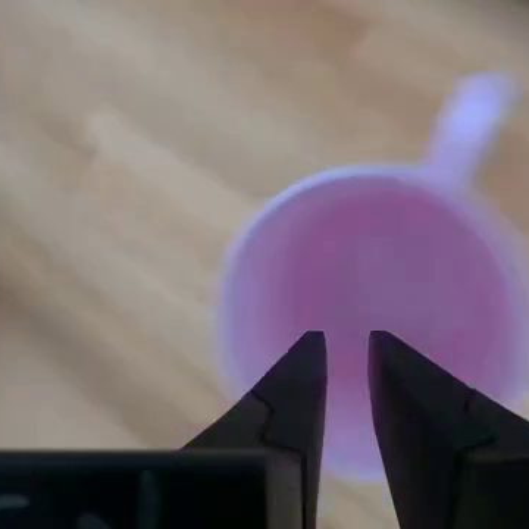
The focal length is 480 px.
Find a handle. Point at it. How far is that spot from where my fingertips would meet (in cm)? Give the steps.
Where the fingertips would meet: at (353, 348), depth ≈ 10.9 cm
Handle: at (482, 97), depth ≈ 20.5 cm
Forward = object depth − fingertip depth = 20.5 − 10.9 = 9.6 cm
Right of the fingertips ≈ 6.6 cm
Down from the fingertips ≈ -9.2 cm
Distance = √(forward² + right² + down²) = √(9.6² + 6.6² + (-9.2)²) = 14.8 cm
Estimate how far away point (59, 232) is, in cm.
26.5
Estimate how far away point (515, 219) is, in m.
0.205
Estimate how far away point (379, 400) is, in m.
0.093
